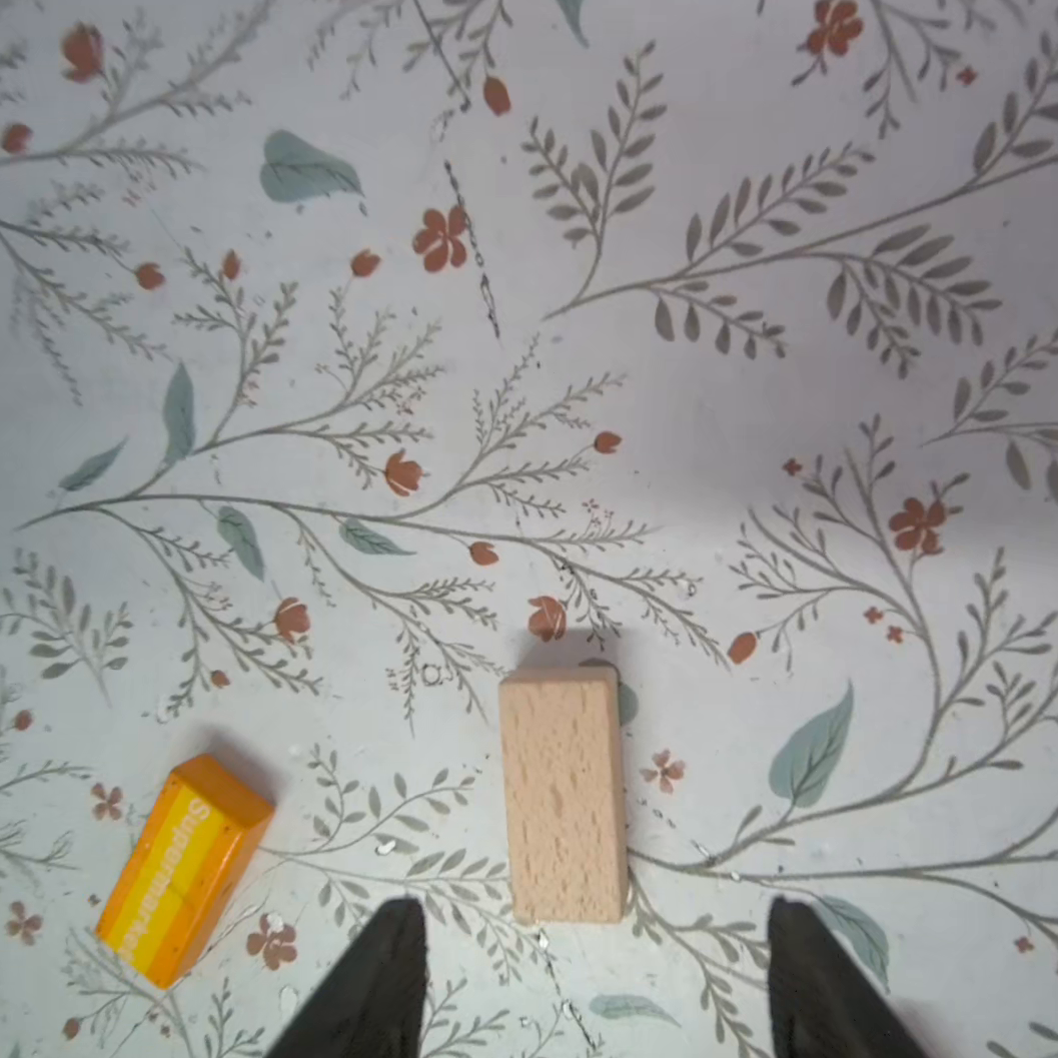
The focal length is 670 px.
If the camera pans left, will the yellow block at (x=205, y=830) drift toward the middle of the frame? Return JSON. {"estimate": "yes"}
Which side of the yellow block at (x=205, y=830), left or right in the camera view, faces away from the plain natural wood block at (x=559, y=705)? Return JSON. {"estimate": "left"}
